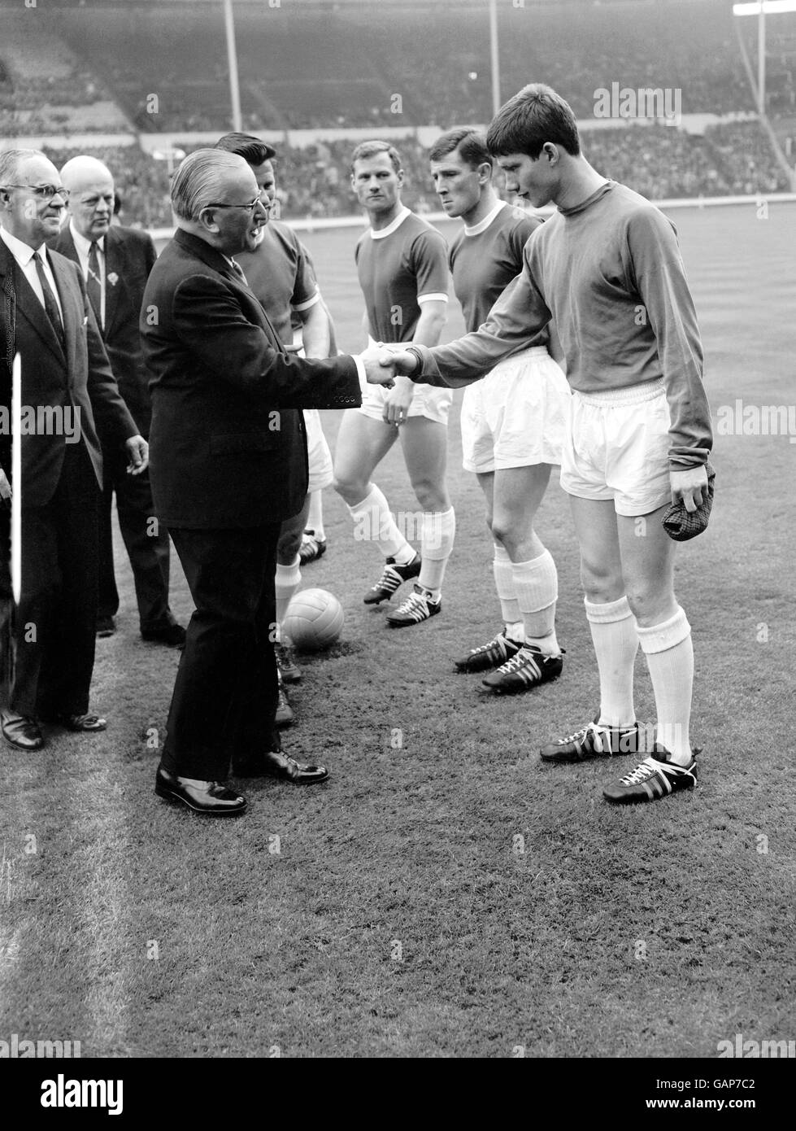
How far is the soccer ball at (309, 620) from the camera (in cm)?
564.8
